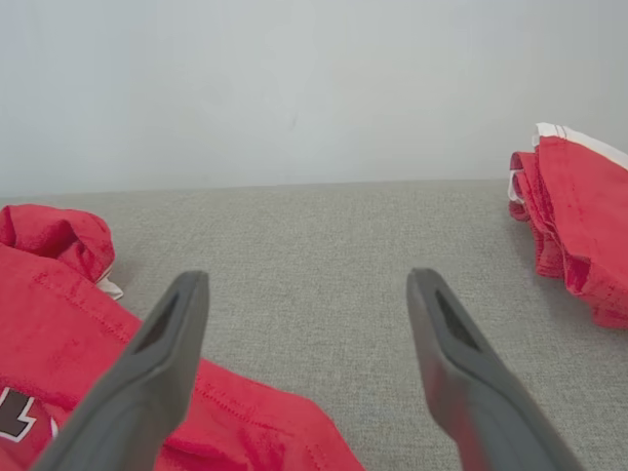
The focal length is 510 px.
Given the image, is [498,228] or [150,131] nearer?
[498,228]

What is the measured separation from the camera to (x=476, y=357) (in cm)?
8.3

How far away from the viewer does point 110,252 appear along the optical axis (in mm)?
297

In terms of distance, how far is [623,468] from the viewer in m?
0.186

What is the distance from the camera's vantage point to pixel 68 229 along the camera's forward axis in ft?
0.958

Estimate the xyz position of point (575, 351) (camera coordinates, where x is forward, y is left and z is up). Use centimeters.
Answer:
(23.5, -12.7, -5.6)

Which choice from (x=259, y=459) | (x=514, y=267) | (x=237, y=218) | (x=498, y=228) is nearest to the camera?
(x=259, y=459)

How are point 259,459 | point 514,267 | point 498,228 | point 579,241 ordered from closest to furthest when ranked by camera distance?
point 259,459 < point 579,241 < point 514,267 < point 498,228

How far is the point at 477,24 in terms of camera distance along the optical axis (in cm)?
47.3

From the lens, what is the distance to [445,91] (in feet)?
1.668

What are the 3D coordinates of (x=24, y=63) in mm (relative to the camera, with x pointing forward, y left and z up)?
(550, 311, 185)

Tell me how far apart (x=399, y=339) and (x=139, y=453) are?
0.194m

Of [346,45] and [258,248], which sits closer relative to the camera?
[258,248]

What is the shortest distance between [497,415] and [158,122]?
0.555 m

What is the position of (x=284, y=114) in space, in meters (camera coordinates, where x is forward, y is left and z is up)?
(0.544, 0.031, 0.129)

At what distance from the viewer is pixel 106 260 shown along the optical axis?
293 millimetres

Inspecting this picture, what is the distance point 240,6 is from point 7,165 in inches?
13.97

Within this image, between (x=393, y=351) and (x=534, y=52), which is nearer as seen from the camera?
(x=393, y=351)

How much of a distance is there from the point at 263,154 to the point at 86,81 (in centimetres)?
20.3

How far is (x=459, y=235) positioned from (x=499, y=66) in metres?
0.246

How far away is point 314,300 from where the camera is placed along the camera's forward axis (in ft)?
0.926

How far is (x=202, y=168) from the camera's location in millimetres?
589

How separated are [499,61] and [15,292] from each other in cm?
44.9
